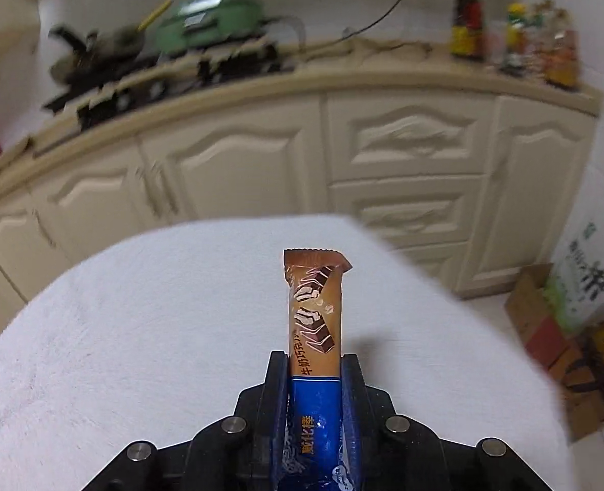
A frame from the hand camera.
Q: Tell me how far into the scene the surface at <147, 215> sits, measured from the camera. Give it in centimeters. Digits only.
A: 73.5
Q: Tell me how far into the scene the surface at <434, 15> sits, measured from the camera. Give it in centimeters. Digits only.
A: 87.5
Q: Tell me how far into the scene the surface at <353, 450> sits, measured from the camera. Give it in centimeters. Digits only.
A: 6.5
